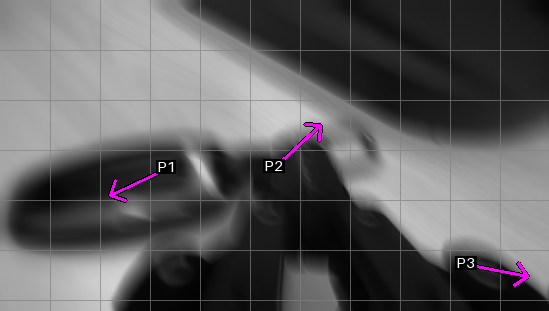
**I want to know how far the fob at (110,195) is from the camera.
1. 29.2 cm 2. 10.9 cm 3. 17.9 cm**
2. 10.9 cm

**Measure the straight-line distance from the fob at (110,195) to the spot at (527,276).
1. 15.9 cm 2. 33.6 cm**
1. 15.9 cm

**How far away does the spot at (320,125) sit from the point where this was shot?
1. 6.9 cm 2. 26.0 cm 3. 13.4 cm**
3. 13.4 cm

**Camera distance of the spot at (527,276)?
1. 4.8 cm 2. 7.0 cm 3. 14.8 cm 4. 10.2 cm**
4. 10.2 cm

